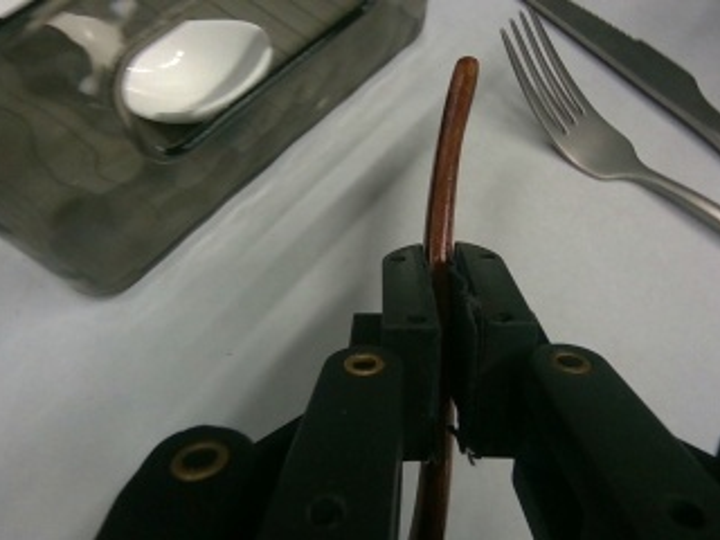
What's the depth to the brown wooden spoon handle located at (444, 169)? 103 millimeters
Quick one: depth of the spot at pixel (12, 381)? 131 millimeters
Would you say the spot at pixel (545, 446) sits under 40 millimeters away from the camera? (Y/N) N
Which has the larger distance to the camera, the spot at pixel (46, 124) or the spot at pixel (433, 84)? the spot at pixel (433, 84)
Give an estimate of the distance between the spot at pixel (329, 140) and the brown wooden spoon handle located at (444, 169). 70 millimeters
